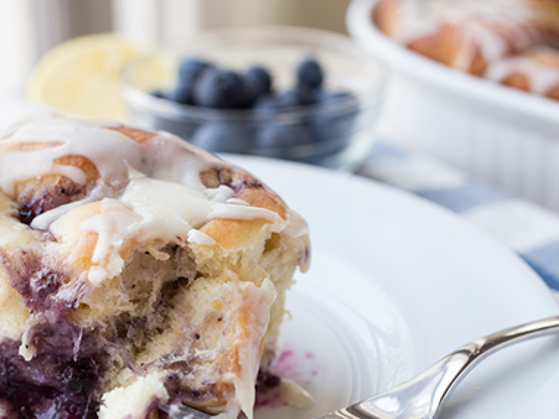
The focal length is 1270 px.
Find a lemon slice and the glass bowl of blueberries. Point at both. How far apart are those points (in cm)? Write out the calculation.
Lemon slice: pixel (85, 75), depth ≈ 55.2 cm
Glass bowl of blueberries: pixel (261, 94), depth ≈ 51.1 cm
Offset in the image plane ≈ 7.6 cm
Depth offset = 55.2 - 51.1 = 4.1 cm
Distance = sqrt(offset in the image plane^2 + depth offset^2) = sqrt(7.6^2 + 4.1^2) = 8.6 cm
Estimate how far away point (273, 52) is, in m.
0.57
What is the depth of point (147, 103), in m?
0.50
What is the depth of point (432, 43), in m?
0.56
